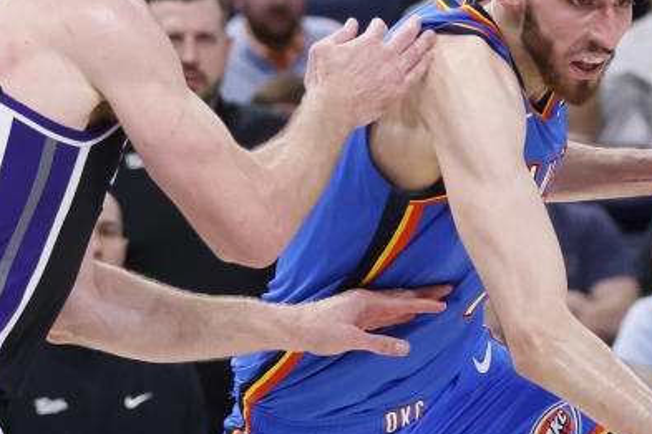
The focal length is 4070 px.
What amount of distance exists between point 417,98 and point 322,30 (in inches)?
369

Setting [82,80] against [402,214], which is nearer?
[82,80]

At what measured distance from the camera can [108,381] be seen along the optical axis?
1236cm

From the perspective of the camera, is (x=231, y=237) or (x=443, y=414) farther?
(x=443, y=414)

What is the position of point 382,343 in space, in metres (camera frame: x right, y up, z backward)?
(0.12, -0.26, -8.34)

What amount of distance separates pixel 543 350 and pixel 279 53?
9.68 m

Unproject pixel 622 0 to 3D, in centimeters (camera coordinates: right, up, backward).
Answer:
(61, 45, -841)

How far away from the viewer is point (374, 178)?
8635mm

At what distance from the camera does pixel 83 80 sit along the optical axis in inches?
271

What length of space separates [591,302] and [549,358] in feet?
26.6

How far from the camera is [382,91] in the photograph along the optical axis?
781 centimetres

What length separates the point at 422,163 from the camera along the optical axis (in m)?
8.53

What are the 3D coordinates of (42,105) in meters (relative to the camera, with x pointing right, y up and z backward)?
(-0.48, 0.19, -6.88)

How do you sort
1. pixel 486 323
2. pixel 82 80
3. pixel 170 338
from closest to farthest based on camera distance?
pixel 82 80
pixel 170 338
pixel 486 323

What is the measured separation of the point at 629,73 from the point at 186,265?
532 cm

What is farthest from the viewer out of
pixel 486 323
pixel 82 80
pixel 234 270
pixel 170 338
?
pixel 234 270

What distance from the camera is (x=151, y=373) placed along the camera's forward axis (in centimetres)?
1242

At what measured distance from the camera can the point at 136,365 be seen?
1245 centimetres

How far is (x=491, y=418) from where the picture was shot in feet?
29.6

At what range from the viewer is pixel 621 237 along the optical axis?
54.2 ft

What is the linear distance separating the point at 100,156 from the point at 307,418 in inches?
80.5

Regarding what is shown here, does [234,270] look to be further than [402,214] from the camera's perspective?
Yes

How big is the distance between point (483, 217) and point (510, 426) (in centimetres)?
125
